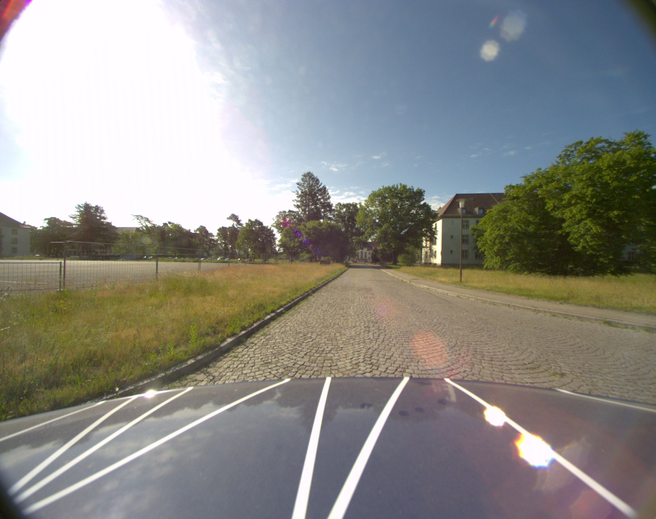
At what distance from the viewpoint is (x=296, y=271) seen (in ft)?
55.4

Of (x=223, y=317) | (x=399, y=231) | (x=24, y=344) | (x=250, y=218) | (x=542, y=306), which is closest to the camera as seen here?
(x=24, y=344)

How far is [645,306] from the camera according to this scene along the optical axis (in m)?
7.28

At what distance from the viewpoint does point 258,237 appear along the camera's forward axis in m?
57.8

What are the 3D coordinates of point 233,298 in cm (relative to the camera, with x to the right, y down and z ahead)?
(-307, 116, 738)

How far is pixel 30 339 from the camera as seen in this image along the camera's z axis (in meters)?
3.63

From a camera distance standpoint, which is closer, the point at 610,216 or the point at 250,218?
the point at 610,216

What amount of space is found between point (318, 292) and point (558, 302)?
983cm

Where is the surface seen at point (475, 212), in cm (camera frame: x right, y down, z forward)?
(3418, -1160, 5397)

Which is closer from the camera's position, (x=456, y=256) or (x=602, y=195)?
(x=602, y=195)

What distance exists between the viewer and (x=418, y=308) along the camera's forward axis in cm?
824

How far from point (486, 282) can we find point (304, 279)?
1142 cm

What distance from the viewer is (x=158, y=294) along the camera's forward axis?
318 inches

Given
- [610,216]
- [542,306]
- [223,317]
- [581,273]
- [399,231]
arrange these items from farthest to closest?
[399,231] → [581,273] → [610,216] → [542,306] → [223,317]

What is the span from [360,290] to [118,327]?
10165 millimetres

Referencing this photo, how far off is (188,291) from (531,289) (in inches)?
563

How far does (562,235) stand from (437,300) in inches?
868

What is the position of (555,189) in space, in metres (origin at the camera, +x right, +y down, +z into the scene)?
(18.71, -5.99, 19.06)

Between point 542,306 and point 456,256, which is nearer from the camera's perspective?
point 542,306

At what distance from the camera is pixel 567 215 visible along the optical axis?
57.7 ft

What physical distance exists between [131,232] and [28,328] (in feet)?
325

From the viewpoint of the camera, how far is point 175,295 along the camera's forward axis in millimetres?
7338

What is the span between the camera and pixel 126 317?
509 centimetres
